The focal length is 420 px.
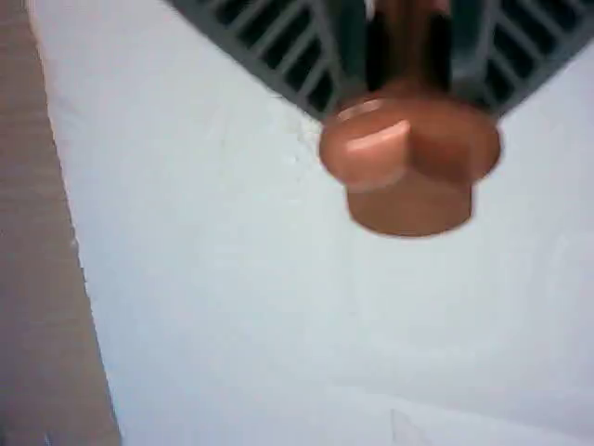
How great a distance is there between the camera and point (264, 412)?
0.251 meters

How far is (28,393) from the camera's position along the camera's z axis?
21.4 cm

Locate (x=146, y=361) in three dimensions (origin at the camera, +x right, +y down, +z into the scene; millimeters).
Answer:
(-84, 78, 235)

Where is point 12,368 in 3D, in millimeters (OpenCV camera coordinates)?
(-145, 74, 214)

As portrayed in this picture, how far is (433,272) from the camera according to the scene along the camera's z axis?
0.307 meters

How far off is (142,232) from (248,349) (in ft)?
0.313

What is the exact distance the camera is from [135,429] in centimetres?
22.6

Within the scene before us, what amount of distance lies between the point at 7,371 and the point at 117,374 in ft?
0.172

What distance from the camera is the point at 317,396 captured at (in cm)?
26.4

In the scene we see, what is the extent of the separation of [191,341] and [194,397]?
31 millimetres

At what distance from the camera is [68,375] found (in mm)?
221

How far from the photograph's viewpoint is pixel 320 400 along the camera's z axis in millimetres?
264

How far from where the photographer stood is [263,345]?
0.260m

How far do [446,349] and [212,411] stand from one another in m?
0.169

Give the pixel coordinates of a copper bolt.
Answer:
[408,158]
